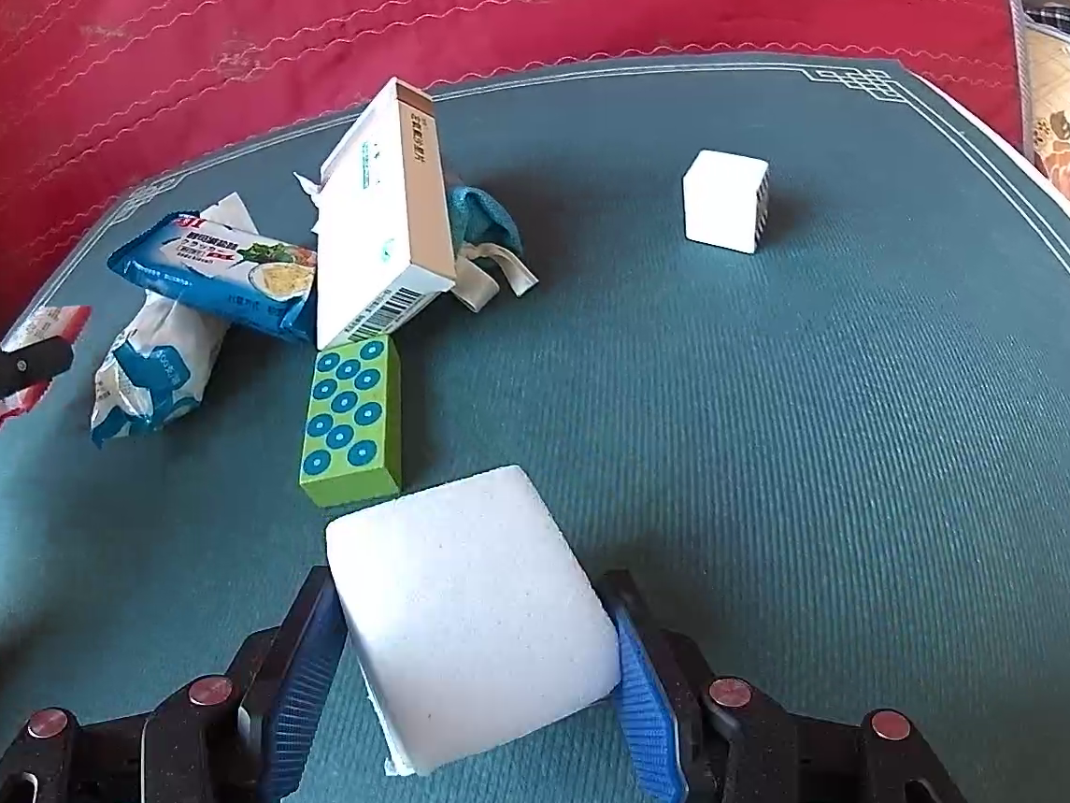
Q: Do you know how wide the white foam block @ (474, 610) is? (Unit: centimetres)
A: 4.6
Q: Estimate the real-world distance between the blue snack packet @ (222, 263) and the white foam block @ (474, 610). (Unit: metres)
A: 0.183
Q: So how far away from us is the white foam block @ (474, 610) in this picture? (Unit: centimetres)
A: 10.3
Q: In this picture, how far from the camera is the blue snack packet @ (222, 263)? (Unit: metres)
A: 0.215
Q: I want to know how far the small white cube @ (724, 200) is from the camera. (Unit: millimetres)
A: 196
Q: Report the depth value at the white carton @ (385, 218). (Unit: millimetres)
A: 185
